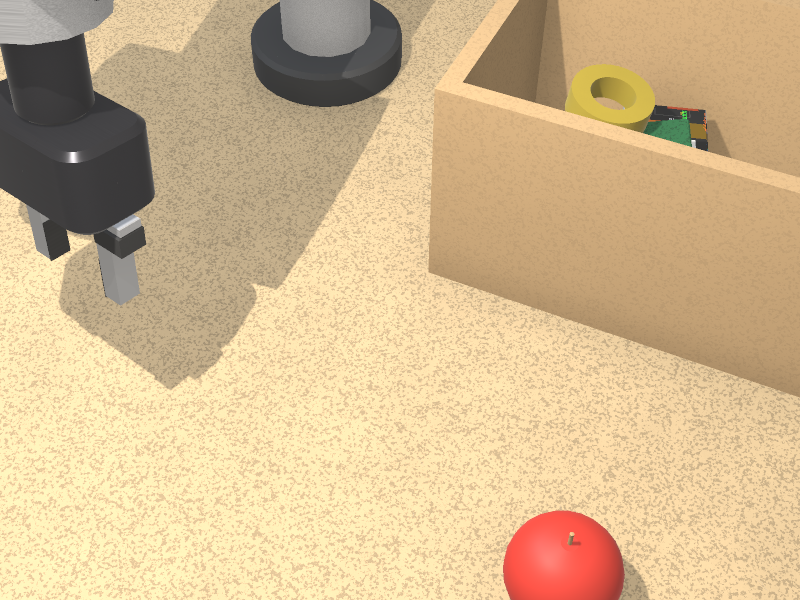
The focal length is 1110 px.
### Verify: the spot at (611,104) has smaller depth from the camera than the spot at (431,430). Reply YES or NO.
NO

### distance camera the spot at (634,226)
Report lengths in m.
0.713 m

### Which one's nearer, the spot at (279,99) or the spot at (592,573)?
The spot at (592,573)

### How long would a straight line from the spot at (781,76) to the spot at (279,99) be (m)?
0.414 m

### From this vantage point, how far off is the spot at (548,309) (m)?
0.803 m

